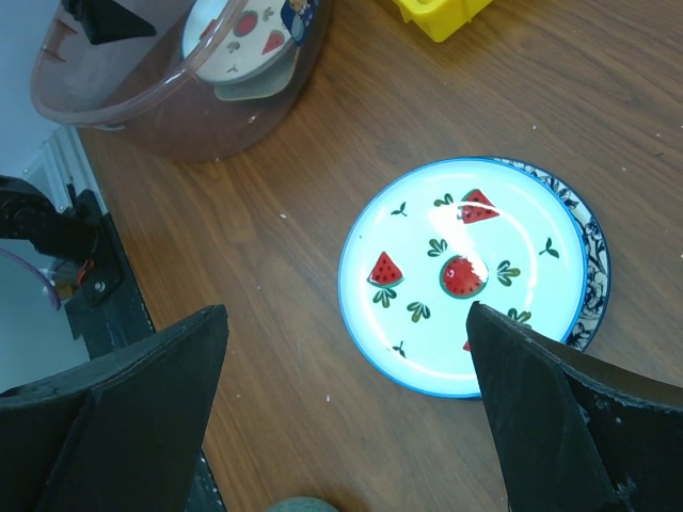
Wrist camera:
Q: Please say distance from gripper finger tip until the watermelon-patterned plate at (463, 232). In centimeters, please. No need to be exact.
A: about 25 centimeters
Q: Please say distance from gripper finger tip until the blue-patterned plate at (591, 315). In centimeters, please. No need to be exact.
A: about 25 centimeters
Q: Please say distance from gripper finger tip until the yellow tray at (440, 18). In centimeters, please. No need to be exact.
A: about 39 centimeters
